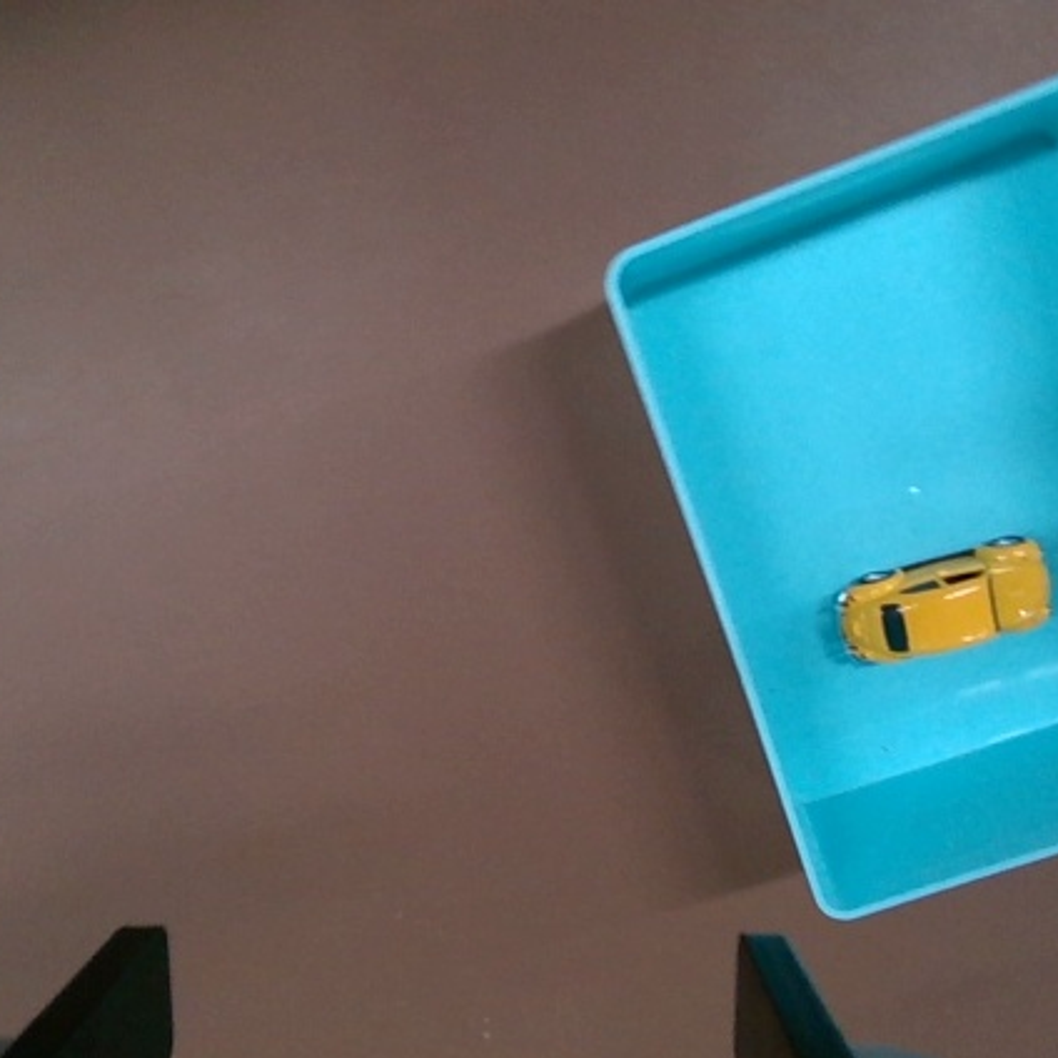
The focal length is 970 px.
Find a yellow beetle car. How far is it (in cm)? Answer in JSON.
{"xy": [939, 605], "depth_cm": 47.8}
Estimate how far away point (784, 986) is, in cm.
12.9
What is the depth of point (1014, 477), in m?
0.49
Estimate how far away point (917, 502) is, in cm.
49.8
